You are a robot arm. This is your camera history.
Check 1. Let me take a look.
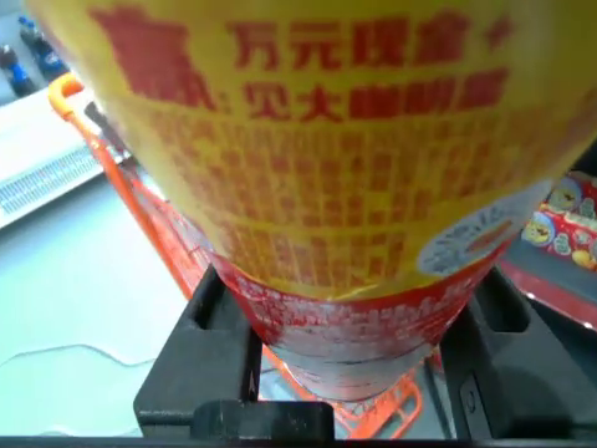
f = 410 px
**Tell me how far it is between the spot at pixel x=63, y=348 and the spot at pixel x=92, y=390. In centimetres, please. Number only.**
20.9

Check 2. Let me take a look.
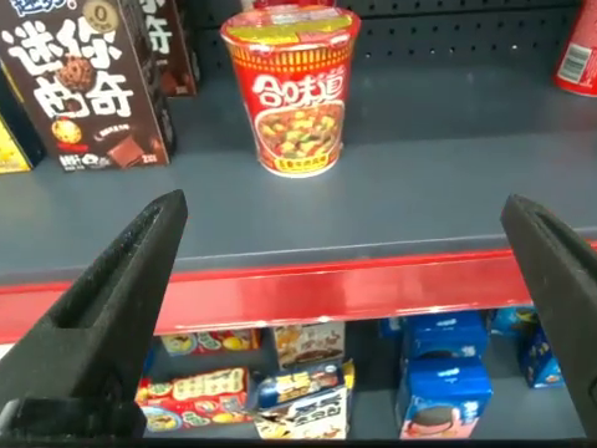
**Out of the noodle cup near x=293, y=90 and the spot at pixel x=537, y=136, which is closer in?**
noodle cup near x=293, y=90

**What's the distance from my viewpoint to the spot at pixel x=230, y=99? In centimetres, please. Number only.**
42.0

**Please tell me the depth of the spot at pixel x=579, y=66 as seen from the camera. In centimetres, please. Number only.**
38.8

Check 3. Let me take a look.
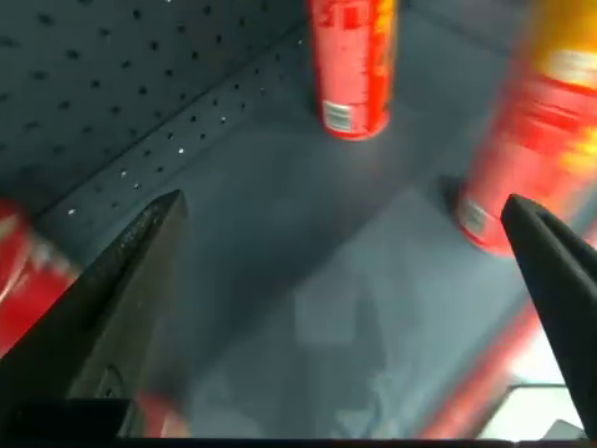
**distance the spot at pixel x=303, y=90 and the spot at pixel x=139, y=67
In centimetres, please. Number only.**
16.1

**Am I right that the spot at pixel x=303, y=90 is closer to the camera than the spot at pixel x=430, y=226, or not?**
nope

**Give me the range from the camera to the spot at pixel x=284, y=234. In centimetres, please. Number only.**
33.1

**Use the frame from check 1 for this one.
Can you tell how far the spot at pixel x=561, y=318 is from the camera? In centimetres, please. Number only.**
75.8

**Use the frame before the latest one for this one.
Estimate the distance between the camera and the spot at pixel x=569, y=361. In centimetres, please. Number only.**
8.9

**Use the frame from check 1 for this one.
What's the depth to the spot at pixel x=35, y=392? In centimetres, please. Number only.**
140.8

